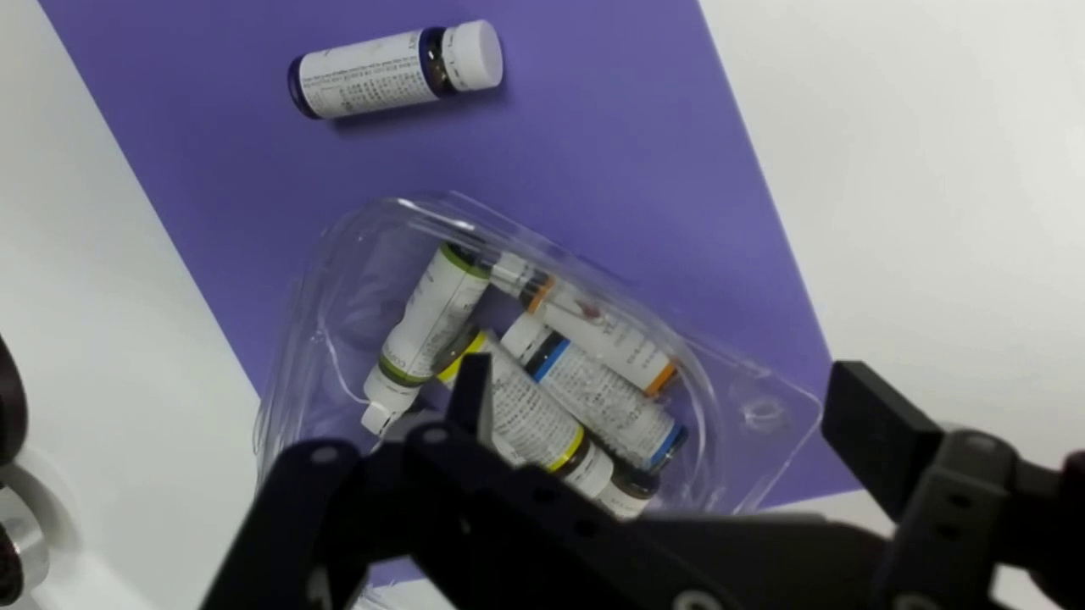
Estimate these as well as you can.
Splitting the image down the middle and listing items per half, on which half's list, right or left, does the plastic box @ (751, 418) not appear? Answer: left
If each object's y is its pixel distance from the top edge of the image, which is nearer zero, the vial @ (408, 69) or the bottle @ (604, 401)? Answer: the vial
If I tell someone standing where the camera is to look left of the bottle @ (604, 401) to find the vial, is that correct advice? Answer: yes
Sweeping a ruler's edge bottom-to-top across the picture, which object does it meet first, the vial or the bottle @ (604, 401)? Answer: the bottle
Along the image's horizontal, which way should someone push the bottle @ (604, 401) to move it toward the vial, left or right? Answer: left
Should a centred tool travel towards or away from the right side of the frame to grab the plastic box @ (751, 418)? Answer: towards
